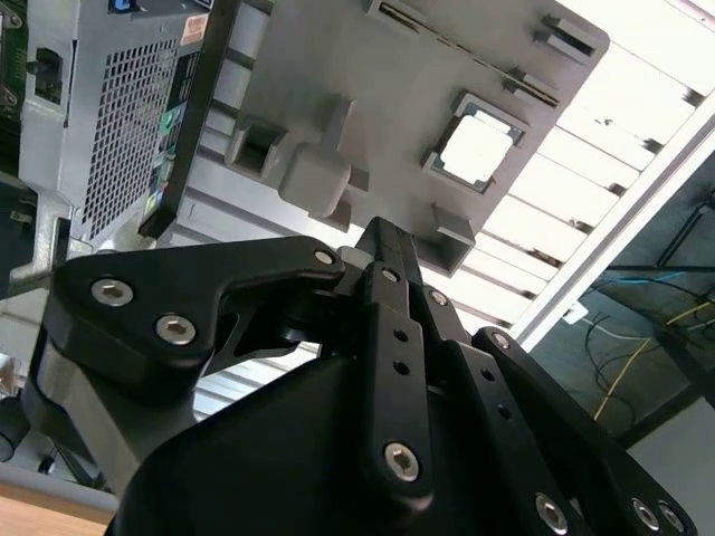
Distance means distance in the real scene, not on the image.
As the crow flies, point x=205, y=180 to point x=183, y=203 is 31 mm.
The 3D distance between point x=178, y=235 and point x=337, y=123 comes to 205 mm.
Looking through the camera, point x=205, y=180 is about 370 mm away.
The z-distance from the camera to point x=37, y=450 is 1948 mm.
